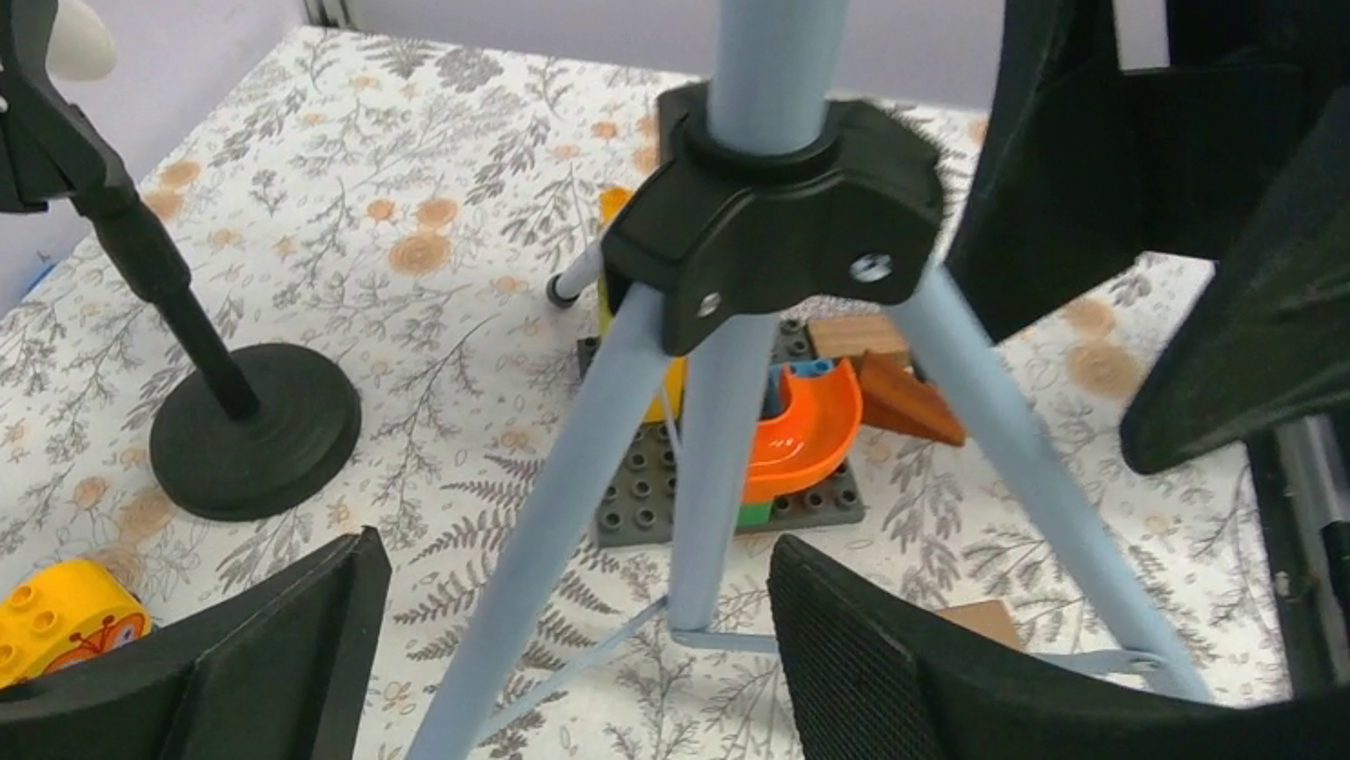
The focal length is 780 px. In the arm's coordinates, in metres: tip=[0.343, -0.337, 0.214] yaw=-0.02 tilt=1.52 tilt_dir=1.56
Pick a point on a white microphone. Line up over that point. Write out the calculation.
White microphone: at (84, 53)
Spot straight below the gripper: (574, 559)
Offset right in the image ≈ -0.194 m
Offset up in the image ≈ 0.226 m
Image right, in the arm's axes = (cos(yaw), sin(yaw)) = (cos(-0.02), sin(-0.02)) = (1.000, -0.020)
Image up, in the arm's axes = (-sin(yaw), cos(yaw)) = (0.020, 1.000)
Move = offset right × image right + offset up × image up = -0.194 × (1.000, -0.020) + 0.226 × (0.020, 1.000) = (-0.189, 0.230) m
New position = tip + move = (0.343, -0.337) + (-0.189, 0.230) = (0.154, -0.107) m
Length of the move = √((-0.189)² + 0.230²) = 0.298 m
Lined up before moving (within 0.02 m)? 0.298 ≥ 0.02, so no
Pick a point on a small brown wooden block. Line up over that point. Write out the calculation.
Small brown wooden block: at (903, 400)
Spot straight below the gripper: (574, 559)
Offset right in the image ≈ 0.153 m
Offset up in the image ≈ 0.180 m
Image right, in the arm's axes = (cos(yaw), sin(yaw)) = (cos(-0.02), sin(-0.02)) = (1.000, -0.020)
Image up, in the arm's axes = (-sin(yaw), cos(yaw)) = (0.020, 1.000)
Move = offset right × image right + offset up × image up = 0.153 × (1.000, -0.020) + 0.180 × (0.020, 1.000) = (0.157, 0.177) m
New position = tip + move = (0.343, -0.337) + (0.157, 0.177) = (0.500, -0.160) m
Length of the move = √(0.157² + 0.177²) = 0.237 m
Lined up before moving (within 0.02 m)? 0.237 ≥ 0.02, so no
